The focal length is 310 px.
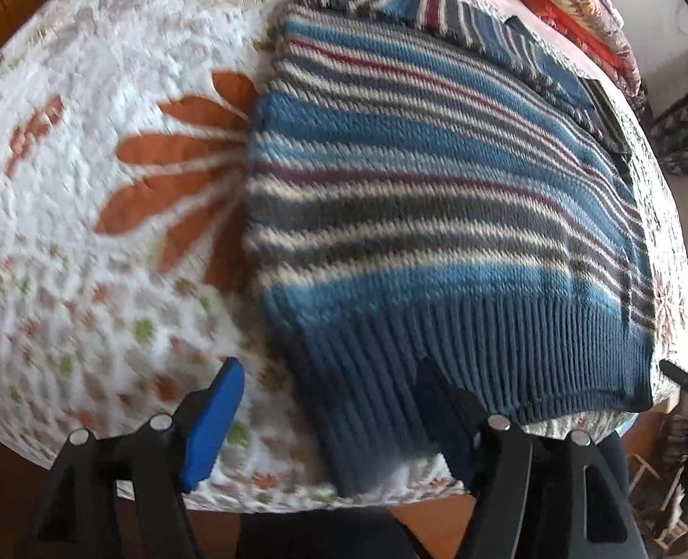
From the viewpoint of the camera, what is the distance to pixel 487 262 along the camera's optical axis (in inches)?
6.63

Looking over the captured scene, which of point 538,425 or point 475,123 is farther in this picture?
point 475,123

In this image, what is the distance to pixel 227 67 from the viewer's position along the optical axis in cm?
16.9

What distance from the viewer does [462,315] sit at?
0.16 m

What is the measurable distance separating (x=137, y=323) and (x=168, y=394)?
0.124ft

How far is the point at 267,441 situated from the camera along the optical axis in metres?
0.12

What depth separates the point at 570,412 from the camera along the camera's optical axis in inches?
6.39

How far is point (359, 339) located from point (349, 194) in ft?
0.24

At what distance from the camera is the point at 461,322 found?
156 millimetres

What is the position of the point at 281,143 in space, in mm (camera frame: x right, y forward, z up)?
(-33, 150, 73)

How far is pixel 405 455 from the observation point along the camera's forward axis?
0.13 m

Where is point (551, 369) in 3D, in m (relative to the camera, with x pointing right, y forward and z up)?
(0.140, 0.165, -0.059)

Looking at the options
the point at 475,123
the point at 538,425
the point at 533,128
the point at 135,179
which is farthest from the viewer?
the point at 533,128

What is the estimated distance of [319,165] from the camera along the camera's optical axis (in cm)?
15.5

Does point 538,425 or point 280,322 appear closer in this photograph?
point 280,322

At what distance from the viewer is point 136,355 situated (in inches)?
4.62

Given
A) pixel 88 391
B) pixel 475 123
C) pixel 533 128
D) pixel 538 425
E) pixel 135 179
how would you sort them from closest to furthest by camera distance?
1. pixel 88 391
2. pixel 135 179
3. pixel 538 425
4. pixel 475 123
5. pixel 533 128

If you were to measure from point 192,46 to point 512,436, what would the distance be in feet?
0.98

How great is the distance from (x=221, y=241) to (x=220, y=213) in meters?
0.02

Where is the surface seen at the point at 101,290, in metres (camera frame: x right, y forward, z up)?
(-0.126, 0.122, -0.005)

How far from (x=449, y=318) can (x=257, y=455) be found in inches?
4.64

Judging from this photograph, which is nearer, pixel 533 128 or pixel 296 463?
pixel 296 463

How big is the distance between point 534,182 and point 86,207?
312 mm
